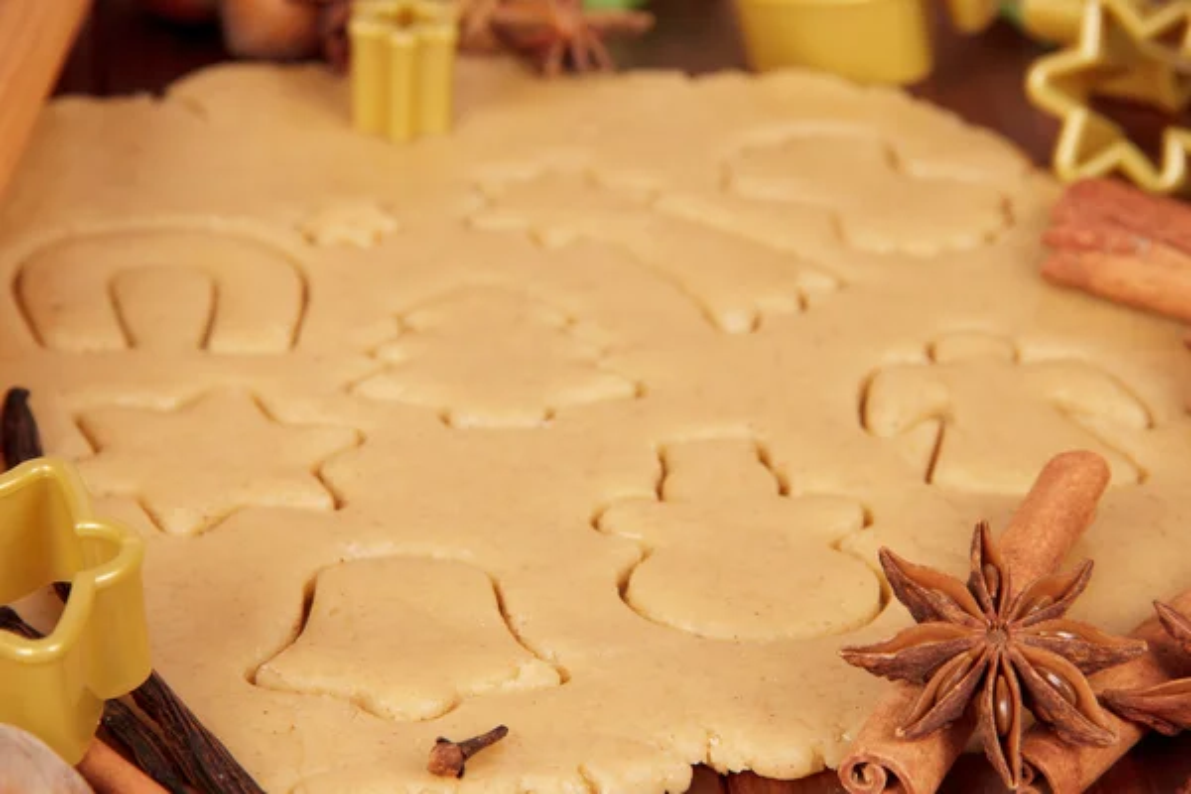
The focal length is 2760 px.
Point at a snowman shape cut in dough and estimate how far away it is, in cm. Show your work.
Location: (743, 550)
Endpoints: (612, 507), (878, 598)
Size in pixels = sqrt((878 - 612)**2 + (598 - 507)**2) = 281 px
Physical size ~ 4.1 cm
Distance = focal length * physical size / size in pixels = 2760 * 4.1 / 281 = 40.3 cm
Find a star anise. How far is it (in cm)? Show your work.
Location: (997, 654)
Endpoints: (890, 586), (1104, 713)
Size in pixels = sqrt((1104 - 890)**2 + (713 - 586)**2) = 249 px
Physical size ~ 3.3 cm
Distance = focal length * physical size / size in pixels = 2760 * 3.3 / 249 = 36.6 cm
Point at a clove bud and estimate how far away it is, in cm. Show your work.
Location: (461, 753)
Endpoints: (429, 769), (507, 729)
Size in pixels = sqrt((507 - 429)**2 + (769 - 729)**2) = 88 px
Physical size ~ 1.1 cm
Distance = focal length * physical size / size in pixels = 2760 * 1.1 / 88 = 34.5 cm
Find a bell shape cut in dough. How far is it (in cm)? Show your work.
Location: (403, 642)
Endpoints: (268, 661), (558, 673)
Size in pixels = sqrt((558 - 268)**2 + (673 - 661)**2) = 290 px
Physical size ~ 4.1 cm
Distance = focal length * physical size / size in pixels = 2760 * 4.1 / 290 = 39.0 cm
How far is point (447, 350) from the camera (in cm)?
45.3
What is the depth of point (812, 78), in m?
0.549
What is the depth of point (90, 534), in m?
0.363
